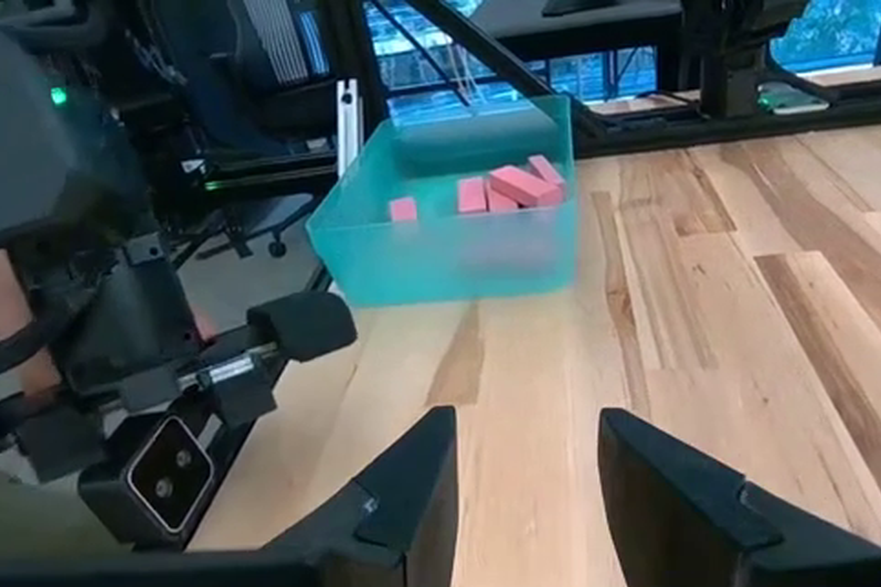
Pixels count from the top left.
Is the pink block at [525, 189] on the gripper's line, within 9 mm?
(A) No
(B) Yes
A
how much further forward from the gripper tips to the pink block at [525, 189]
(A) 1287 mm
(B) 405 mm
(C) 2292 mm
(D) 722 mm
B
